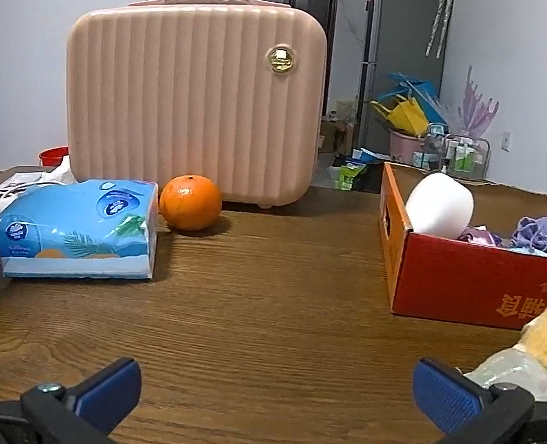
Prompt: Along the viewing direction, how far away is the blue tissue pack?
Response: Roughly 31.3 centimetres.

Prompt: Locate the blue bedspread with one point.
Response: This photo doesn't show any blue bedspread.

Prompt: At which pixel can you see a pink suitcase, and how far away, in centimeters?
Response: (195, 98), 45.7 centimetres

